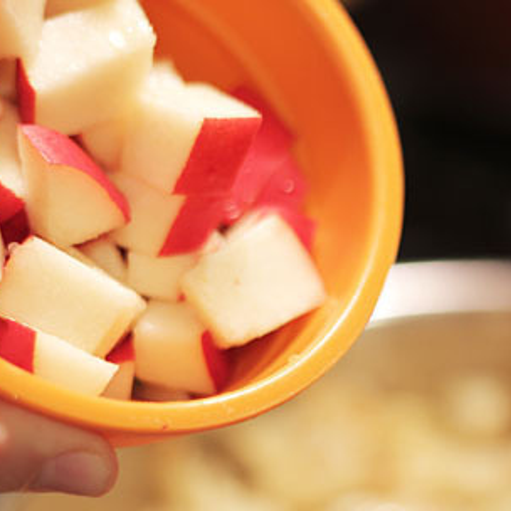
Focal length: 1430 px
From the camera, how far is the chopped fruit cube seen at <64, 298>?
19.9 cm.
